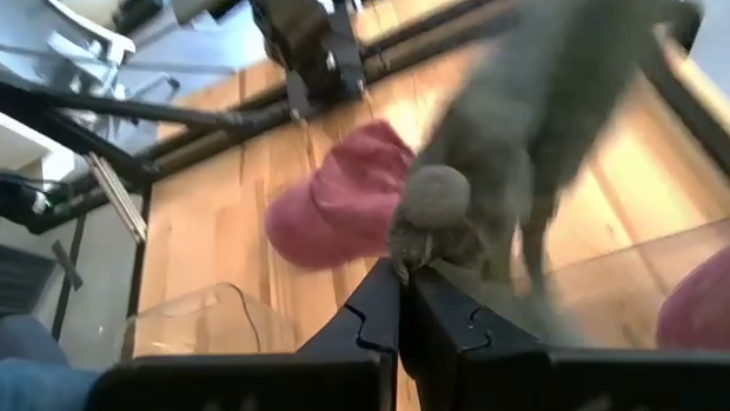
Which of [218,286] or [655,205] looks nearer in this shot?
[655,205]

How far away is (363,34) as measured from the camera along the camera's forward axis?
640 millimetres

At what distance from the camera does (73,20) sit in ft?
6.66

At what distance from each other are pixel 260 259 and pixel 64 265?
2.24 meters

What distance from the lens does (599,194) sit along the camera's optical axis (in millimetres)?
389

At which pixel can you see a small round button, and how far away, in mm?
[438, 199], 103 mm

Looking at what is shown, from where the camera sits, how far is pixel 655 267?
34.4 cm

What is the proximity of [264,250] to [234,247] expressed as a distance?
0.175ft

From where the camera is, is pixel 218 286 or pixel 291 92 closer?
pixel 218 286

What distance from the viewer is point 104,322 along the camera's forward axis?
184.2 centimetres

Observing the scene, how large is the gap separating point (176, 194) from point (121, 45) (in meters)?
2.09

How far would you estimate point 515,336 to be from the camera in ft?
0.21

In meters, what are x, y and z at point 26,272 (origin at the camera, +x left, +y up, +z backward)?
(1.777, -0.352, -1.990)

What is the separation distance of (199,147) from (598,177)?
0.60m

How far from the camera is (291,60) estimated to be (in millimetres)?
499

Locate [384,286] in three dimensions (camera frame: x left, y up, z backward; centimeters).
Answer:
(-0.4, -1.8, -8.4)

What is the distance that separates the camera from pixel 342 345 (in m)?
0.06
